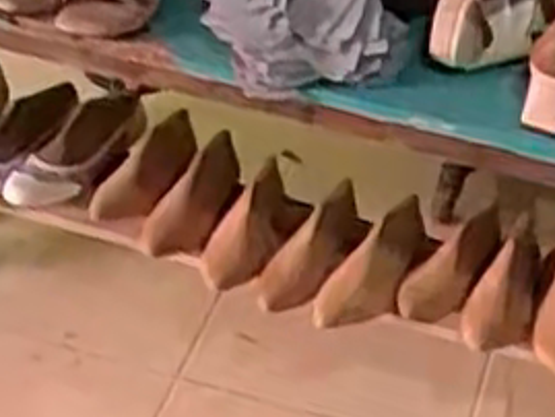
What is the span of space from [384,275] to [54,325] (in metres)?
0.578

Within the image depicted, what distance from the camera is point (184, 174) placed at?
1.833 m

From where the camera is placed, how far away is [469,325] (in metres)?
1.635

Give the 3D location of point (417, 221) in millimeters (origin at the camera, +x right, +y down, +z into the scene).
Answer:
(189, 18, 1742)

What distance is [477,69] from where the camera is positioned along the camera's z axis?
130.6cm

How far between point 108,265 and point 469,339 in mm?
614

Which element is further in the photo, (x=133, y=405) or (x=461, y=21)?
(x=133, y=405)

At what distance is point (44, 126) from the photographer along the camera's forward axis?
6.247 feet

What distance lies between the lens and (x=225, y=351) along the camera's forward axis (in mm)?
1905

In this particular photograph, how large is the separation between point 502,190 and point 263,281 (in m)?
0.533

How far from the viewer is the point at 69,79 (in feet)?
6.282

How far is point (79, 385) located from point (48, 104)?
0.409m

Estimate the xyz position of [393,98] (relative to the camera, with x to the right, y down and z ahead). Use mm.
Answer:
(114, -109, 1278)

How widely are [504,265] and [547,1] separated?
422mm

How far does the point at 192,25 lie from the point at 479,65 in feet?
0.980

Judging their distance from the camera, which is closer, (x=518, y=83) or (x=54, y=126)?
(x=518, y=83)

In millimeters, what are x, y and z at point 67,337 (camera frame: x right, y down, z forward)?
(-311, 191, 1945)

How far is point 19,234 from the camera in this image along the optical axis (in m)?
2.028

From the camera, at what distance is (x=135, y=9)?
4.475 ft

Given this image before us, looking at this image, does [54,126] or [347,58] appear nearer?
[347,58]

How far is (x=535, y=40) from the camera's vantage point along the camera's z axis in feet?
4.272
